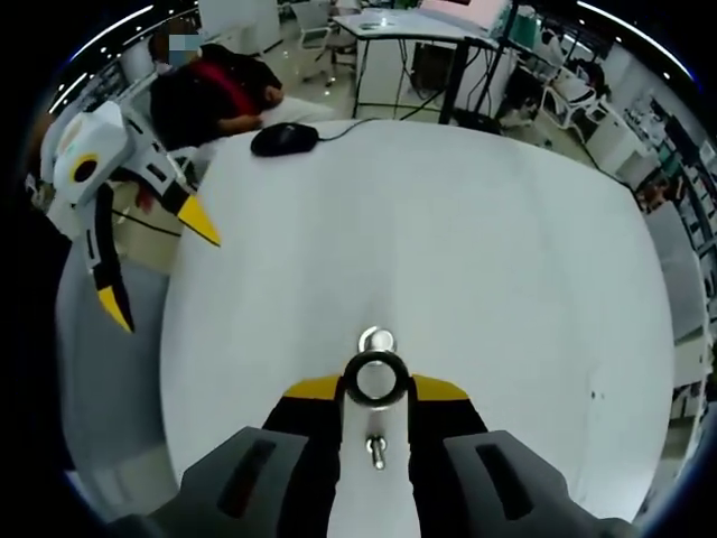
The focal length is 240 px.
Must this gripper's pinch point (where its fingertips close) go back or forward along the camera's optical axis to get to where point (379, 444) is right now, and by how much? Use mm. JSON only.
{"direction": "forward", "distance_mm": 37}

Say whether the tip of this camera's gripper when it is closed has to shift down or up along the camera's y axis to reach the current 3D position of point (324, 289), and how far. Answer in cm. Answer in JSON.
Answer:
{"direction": "up", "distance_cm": 4.5}

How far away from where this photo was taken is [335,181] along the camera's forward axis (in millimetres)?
288

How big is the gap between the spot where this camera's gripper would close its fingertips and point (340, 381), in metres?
0.034

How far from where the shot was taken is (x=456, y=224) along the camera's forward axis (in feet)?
0.882

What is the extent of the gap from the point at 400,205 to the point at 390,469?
0.290 meters

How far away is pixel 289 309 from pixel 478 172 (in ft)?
1.046

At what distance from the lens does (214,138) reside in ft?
2.061

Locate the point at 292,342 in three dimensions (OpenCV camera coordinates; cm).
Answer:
(-7.2, 6.7, 21.7)

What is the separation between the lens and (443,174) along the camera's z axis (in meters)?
0.299

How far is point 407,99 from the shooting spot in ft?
5.054

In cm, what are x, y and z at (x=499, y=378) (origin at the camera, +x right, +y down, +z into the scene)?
(13.9, 11.0, 20.4)

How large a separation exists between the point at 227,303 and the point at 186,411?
0.483ft

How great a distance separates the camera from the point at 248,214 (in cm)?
27.0

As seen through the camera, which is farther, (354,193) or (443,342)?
(354,193)

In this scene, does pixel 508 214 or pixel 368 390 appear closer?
pixel 368 390

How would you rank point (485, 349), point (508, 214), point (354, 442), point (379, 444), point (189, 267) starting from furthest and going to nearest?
point (508, 214) → point (189, 267) → point (485, 349) → point (354, 442) → point (379, 444)

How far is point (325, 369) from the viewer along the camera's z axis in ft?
0.683

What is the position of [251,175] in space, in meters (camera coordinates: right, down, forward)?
(-0.167, -0.142, 0.295)

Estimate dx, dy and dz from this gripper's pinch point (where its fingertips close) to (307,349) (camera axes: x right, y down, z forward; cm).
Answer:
(-6.1, 1.1, 8.9)

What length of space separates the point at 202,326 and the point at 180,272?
85 mm

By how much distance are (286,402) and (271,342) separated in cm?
15.8

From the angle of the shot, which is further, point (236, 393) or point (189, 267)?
point (189, 267)

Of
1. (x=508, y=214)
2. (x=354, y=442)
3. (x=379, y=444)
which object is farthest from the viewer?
(x=508, y=214)

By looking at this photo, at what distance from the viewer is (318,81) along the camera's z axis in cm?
175.7

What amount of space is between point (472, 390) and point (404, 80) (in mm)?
1982

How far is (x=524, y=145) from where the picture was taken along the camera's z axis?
0.346 m
